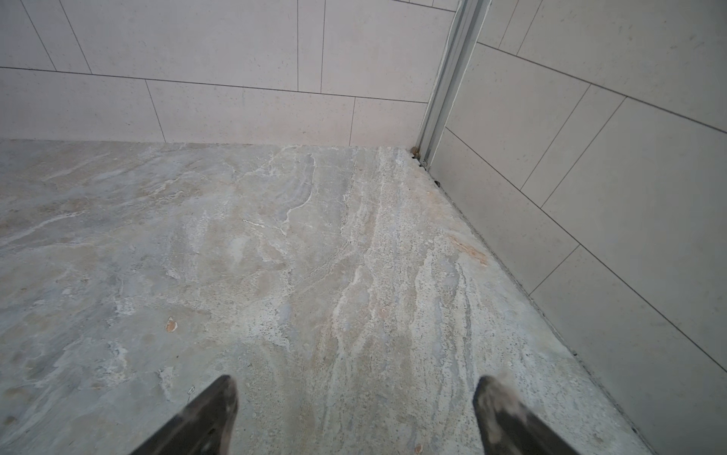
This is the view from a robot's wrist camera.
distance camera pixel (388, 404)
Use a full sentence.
Seen from the camera, pixel (388, 404) lies at a depth of 18.6 centimetres.

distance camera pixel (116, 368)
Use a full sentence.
Seen from the camera, pixel (116, 368) lies at a depth of 17.8 centimetres.

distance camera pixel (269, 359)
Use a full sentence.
Seen from the camera, pixel (269, 359) lies at a depth of 19.6 centimetres.

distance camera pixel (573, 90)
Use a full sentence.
Seen from the camera, pixel (573, 90) lies at a depth of 27.7 centimetres.

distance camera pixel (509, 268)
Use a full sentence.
Seen from the camera, pixel (509, 268) lies at a depth of 36.4 centimetres.

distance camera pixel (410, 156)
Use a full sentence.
Seen from the camera, pixel (410, 156) lies at a depth of 47.3 centimetres.

